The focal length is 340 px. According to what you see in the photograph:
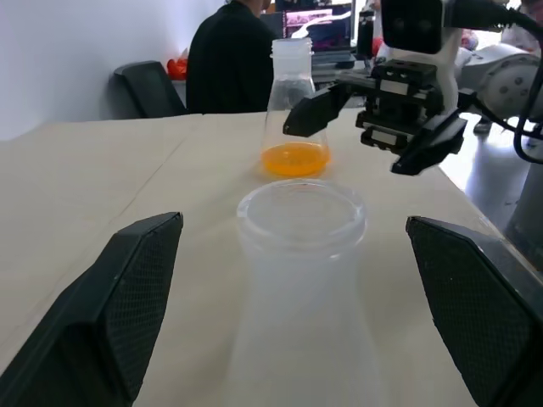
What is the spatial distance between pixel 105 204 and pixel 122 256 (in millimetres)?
385

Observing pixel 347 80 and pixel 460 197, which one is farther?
pixel 460 197

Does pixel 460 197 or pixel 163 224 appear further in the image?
pixel 460 197

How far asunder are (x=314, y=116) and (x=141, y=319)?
0.21 m

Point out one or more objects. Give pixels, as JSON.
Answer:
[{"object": "seated person", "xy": [230, 59]}, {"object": "clear conical flask", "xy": [290, 94]}]

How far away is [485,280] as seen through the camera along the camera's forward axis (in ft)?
0.22

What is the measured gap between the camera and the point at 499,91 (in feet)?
0.94

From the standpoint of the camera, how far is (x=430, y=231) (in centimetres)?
8.8

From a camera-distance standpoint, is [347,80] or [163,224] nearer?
[163,224]

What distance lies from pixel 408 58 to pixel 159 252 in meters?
0.21

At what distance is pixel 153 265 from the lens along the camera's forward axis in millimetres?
76

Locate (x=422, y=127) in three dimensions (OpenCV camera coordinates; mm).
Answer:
(104, -54, 230)

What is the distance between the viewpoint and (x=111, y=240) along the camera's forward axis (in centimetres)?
7.3

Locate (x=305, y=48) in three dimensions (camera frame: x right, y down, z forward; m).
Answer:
(0.036, -0.167, 0.356)

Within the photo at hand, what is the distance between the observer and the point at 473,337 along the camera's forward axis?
0.227 ft

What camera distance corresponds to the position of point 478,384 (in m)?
0.07

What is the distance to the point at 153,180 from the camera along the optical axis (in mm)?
466
